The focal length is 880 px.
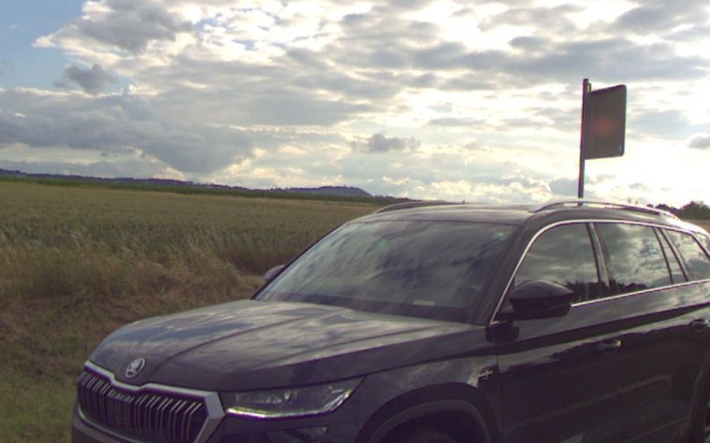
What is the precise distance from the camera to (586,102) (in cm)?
1359

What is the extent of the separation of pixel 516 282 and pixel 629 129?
31.1 feet

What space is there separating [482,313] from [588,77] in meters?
10.3

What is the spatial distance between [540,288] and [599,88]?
365 inches

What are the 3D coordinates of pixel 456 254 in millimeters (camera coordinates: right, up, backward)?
(612, -196, -5477)

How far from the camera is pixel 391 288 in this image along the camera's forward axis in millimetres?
5631

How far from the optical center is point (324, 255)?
202 inches

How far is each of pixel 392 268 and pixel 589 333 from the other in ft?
5.23

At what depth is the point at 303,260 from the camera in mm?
5139

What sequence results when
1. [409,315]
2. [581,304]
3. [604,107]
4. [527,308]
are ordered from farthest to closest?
[604,107] → [581,304] → [527,308] → [409,315]

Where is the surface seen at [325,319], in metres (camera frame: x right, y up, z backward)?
(-0.14, -0.42, -3.86)

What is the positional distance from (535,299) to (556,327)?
0.20m

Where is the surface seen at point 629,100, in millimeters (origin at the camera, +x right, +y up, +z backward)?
(3889, 1664, -12978)

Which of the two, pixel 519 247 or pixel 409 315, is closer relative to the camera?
pixel 409 315

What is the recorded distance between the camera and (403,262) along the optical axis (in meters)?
5.60

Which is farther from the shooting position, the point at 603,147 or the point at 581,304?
the point at 603,147

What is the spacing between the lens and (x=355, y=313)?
3.83 meters

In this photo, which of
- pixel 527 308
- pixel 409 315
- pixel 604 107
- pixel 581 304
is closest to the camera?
pixel 409 315

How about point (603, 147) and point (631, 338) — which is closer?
point (631, 338)

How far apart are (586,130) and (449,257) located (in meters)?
8.66

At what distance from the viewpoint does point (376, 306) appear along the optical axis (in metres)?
4.16

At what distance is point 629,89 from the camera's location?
12992 millimetres

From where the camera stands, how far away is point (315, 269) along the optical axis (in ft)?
16.7
